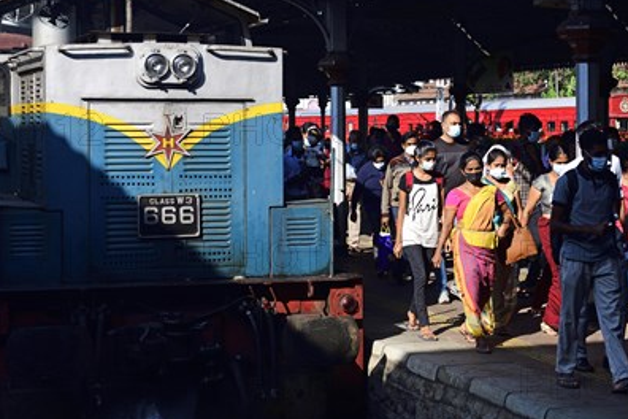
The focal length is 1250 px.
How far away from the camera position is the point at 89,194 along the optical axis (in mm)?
8734

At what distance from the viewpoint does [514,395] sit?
24.9ft

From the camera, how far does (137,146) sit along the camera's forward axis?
346 inches

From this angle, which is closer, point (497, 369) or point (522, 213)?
point (497, 369)

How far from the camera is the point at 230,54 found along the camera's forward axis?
887 cm

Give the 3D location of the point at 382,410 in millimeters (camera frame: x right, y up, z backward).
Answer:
(515, -1495, -9332)

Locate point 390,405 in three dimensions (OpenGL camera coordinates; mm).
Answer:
(567, -1443, -9219)

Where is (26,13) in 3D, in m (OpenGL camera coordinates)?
(-2.19, 1.49, -9.51)

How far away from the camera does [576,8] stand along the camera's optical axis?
1131 cm

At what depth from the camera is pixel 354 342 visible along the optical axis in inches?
340

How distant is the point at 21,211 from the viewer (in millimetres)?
8486

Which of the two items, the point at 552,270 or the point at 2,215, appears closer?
the point at 2,215

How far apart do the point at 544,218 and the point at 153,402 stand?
12.8 ft

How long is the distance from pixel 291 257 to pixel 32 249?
180 centimetres

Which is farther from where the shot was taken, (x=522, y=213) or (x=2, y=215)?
(x=522, y=213)

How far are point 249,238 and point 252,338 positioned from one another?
77 cm

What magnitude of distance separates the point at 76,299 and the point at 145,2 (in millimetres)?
2333

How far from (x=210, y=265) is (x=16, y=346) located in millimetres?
1620

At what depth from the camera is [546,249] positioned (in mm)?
10296

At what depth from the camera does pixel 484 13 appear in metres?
21.9

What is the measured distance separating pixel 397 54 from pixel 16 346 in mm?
22589
